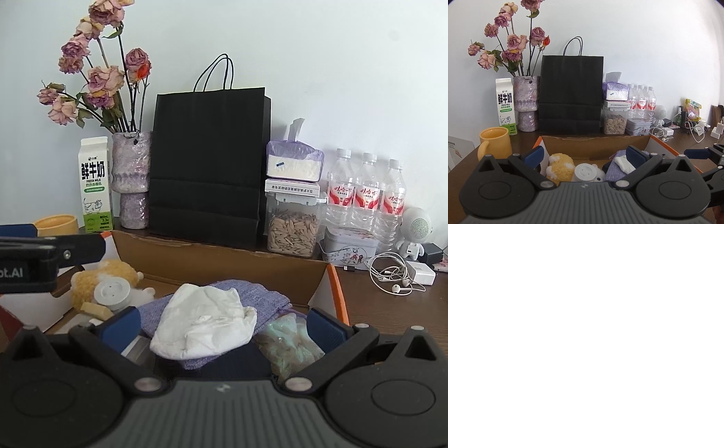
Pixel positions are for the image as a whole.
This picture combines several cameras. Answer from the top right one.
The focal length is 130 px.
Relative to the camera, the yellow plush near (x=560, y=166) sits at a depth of 0.224 m.
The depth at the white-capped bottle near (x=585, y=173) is 0.213 m.
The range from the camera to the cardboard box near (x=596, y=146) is 0.347 m.
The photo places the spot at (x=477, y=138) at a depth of 0.612 m.
